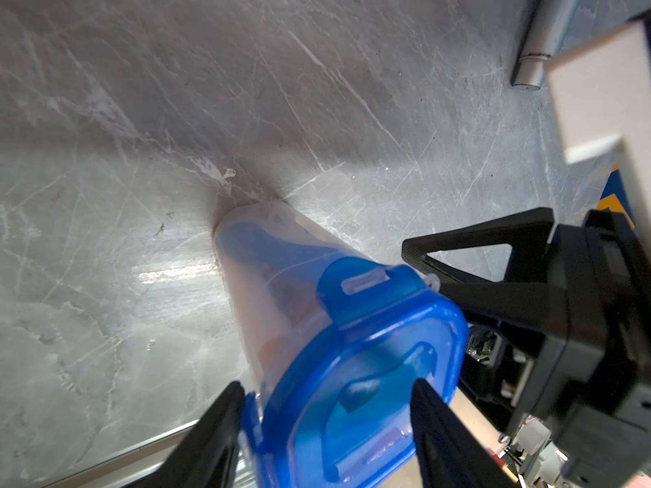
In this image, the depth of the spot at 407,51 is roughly 0.214 meters.
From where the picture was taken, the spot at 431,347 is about 0.095 meters away.
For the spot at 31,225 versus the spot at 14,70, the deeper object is the spot at 31,225.
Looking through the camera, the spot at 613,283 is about 0.098 meters away.
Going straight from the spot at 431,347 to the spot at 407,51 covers 0.215 meters.
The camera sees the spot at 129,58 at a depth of 0.140 meters.
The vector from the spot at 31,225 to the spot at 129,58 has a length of 0.096 meters.
